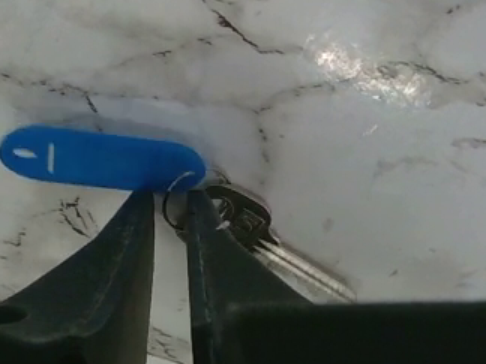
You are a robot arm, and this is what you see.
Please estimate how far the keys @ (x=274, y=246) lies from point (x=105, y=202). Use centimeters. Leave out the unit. 4.7
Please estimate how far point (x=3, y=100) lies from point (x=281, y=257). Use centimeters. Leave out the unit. 8.3
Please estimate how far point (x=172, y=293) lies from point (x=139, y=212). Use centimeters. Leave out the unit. 5.7
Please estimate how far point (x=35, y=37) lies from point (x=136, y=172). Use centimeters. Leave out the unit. 4.1
